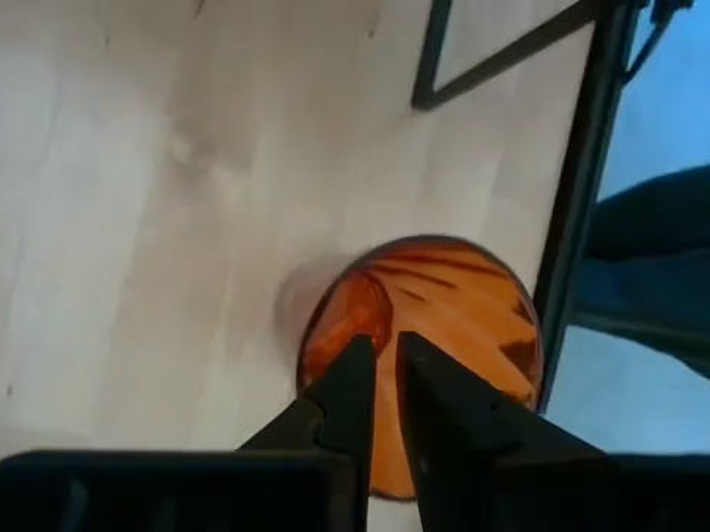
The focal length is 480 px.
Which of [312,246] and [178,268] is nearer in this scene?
[178,268]

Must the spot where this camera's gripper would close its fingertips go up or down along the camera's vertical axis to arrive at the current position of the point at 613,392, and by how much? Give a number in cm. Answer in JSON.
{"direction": "down", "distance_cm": 23.7}

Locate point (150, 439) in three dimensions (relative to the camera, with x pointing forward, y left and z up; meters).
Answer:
(0.233, 0.103, -0.087)

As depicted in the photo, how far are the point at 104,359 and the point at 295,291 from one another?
0.100 meters

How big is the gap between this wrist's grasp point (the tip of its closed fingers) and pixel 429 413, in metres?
0.039

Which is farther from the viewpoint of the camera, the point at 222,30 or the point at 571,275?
the point at 571,275

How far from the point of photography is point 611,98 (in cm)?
30.7

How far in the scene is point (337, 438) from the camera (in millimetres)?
60

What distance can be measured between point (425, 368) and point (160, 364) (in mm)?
188

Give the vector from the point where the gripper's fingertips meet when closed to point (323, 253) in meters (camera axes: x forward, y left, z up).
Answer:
(0.151, 0.022, 0.027)

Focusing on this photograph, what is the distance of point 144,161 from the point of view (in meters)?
0.227

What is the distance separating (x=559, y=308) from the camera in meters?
0.311

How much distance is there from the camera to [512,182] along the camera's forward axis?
300 mm

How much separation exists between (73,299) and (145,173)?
0.069 meters

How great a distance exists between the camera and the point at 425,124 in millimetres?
278

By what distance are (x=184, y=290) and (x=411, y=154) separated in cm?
14.6

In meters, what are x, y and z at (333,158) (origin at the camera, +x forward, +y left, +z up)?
(0.260, 0.012, 0.058)

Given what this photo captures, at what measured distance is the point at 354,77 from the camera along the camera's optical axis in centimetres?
26.2

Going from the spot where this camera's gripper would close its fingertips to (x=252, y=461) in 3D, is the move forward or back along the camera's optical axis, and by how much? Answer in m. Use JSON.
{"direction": "back", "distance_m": 0.076}

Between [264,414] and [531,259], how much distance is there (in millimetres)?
189

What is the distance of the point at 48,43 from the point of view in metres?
0.210

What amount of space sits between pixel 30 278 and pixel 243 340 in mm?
104

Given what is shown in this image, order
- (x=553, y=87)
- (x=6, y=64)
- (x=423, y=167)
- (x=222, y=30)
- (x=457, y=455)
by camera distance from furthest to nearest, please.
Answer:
(x=553, y=87) → (x=423, y=167) → (x=222, y=30) → (x=6, y=64) → (x=457, y=455)

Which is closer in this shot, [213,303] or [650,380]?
[213,303]

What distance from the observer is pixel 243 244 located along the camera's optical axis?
24.5cm

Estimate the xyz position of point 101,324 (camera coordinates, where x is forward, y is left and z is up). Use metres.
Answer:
(0.223, 0.123, -0.028)

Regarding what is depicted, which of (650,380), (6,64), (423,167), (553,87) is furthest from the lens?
(650,380)
